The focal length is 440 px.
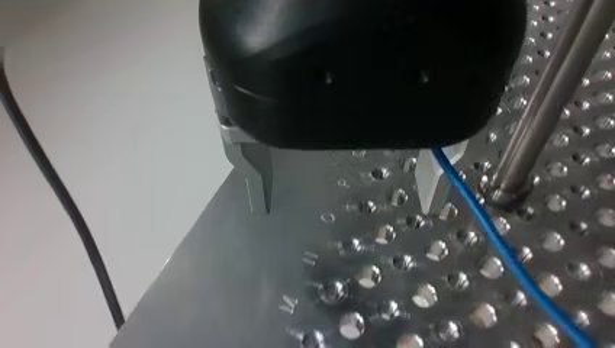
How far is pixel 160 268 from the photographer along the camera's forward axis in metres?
0.17

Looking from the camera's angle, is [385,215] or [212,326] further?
[385,215]

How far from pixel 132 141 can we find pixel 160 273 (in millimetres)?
76

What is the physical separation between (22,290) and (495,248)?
17.7 centimetres

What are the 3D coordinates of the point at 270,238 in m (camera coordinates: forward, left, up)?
(0.172, 0.016, -0.020)

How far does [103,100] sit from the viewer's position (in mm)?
229

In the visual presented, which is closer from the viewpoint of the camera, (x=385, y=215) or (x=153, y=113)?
(x=385, y=215)

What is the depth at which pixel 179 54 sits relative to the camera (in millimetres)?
254

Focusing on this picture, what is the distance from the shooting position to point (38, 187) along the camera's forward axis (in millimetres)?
193

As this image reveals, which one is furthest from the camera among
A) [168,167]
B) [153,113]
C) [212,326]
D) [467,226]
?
[153,113]

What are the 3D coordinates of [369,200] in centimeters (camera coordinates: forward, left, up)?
(18.3, -2.4, -0.5)

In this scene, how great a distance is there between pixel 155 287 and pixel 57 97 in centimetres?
13.5

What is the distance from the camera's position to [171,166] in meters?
0.20

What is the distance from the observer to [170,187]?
191 mm

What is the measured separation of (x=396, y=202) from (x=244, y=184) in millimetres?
65

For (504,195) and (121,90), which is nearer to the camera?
(504,195)

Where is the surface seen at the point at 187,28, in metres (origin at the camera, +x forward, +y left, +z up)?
(0.273, 0.077, 0.098)

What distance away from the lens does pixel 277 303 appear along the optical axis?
155mm

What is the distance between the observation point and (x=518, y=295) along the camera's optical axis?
0.511 ft

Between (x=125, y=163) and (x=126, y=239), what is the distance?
42mm

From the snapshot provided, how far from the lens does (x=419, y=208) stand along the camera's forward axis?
180 millimetres

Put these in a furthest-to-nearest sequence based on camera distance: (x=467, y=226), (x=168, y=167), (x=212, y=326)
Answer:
1. (x=168, y=167)
2. (x=467, y=226)
3. (x=212, y=326)
